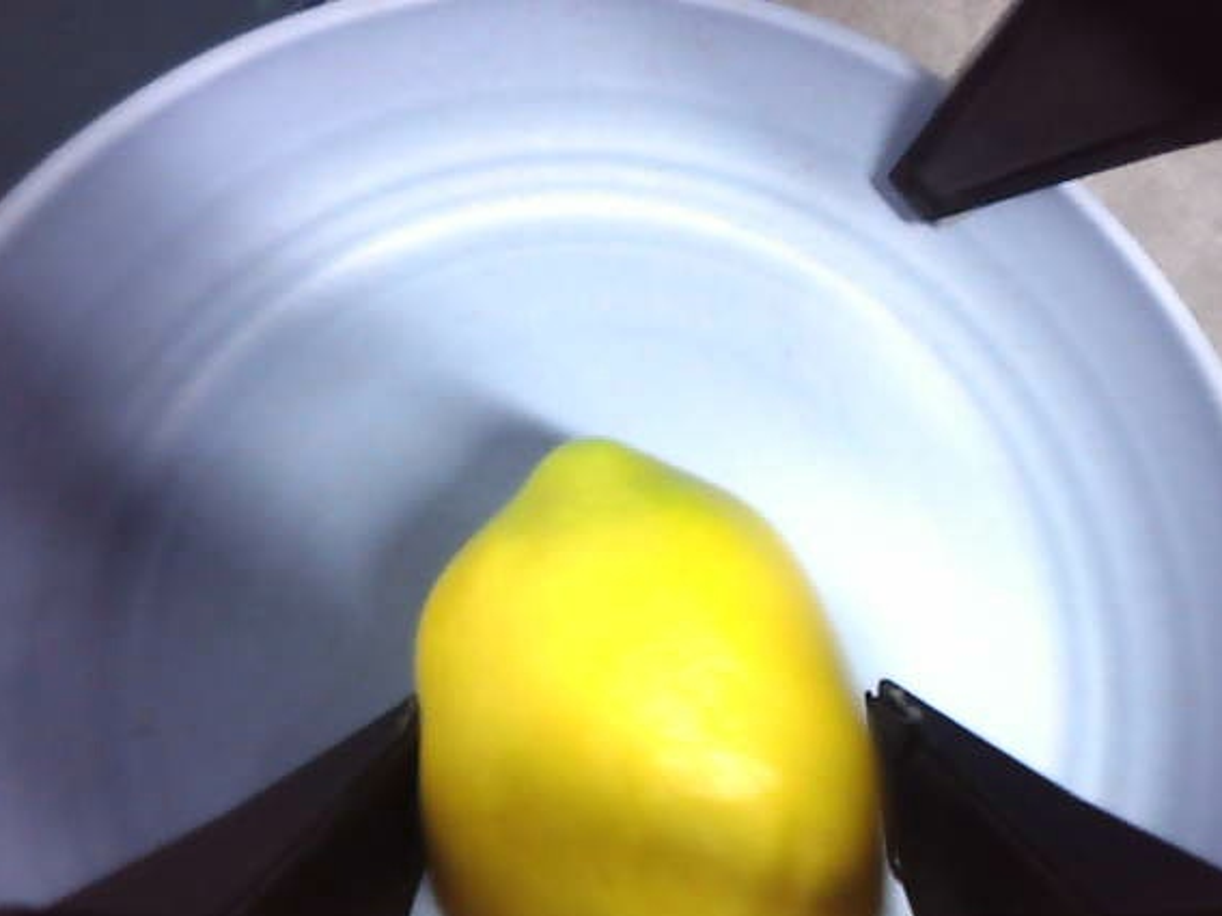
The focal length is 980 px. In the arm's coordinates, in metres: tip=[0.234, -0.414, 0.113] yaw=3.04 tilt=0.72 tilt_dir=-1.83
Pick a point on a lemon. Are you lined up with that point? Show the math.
Lemon: pixel (645, 744)
Going straight down, the gripper lands at: (660, 716)
Offset right in the picture ≈ -0.005 m
Offset up in the picture ≈ -0.008 m
Picture right, in the arm's axes = (cos(yaw), sin(yaw)) = (cos(3.04), sin(3.04)) = (-0.995, 0.101)
Picture up, in the arm's axes = (-sin(yaw), cos(yaw)) = (-0.101, -0.995)
Move = offset right * picture right + offset up * picture up = -0.005 * (-0.995, 0.101) + (-0.008) * (-0.101, -0.995) = (0.006, 0.007) m
Target = tip + move = (0.234, -0.414) + (0.006, 0.007) = (0.240, -0.407) m
Length of the move = sqrt(0.006^2 + 0.007^2) = 0.009 m
Lined up (within 0.02 m)? 0.009 < 0.02, so yes
